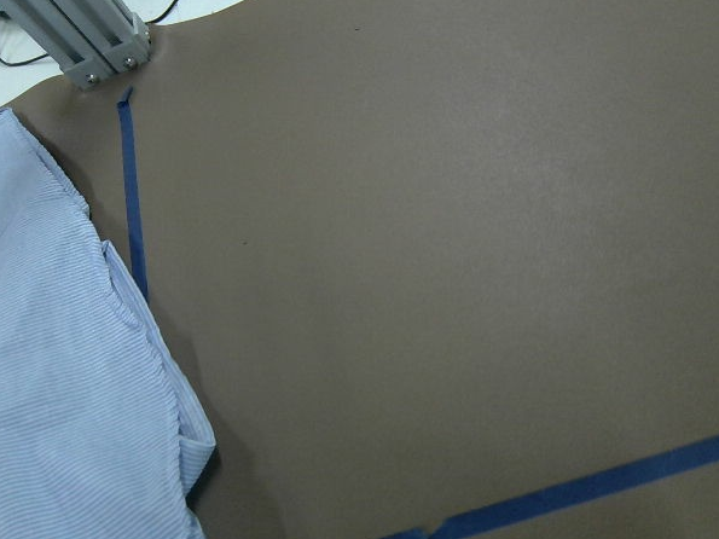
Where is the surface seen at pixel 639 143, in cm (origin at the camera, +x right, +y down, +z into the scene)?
(15.2, -6.9, 30.3)

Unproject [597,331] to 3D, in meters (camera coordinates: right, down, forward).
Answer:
(0.115, 0.030, 0.270)

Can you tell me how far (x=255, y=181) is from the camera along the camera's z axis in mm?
363

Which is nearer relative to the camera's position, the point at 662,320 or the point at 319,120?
the point at 662,320

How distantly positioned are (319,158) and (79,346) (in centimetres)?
19.0

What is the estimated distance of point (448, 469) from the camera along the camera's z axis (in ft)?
0.858

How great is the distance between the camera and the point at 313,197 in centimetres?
34.6

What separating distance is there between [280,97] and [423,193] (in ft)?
0.437

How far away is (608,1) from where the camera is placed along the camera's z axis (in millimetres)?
345

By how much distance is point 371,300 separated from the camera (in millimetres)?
308

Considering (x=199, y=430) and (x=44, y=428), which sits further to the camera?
(x=44, y=428)

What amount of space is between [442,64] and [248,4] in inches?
6.93

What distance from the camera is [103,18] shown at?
0.392 m

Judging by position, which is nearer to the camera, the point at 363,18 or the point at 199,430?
the point at 199,430

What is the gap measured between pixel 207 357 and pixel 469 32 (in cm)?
26.4

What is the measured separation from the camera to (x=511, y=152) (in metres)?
0.322

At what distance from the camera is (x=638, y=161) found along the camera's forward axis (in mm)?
299

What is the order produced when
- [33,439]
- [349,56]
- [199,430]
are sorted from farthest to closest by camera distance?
1. [349,56]
2. [33,439]
3. [199,430]

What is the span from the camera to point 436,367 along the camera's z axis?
283 millimetres

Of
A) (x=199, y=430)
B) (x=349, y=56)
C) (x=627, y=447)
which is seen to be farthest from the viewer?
(x=349, y=56)

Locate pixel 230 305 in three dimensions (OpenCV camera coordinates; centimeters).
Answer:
(-7.7, 2.1, 33.1)

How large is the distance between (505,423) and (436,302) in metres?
0.070

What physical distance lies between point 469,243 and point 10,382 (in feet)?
0.972
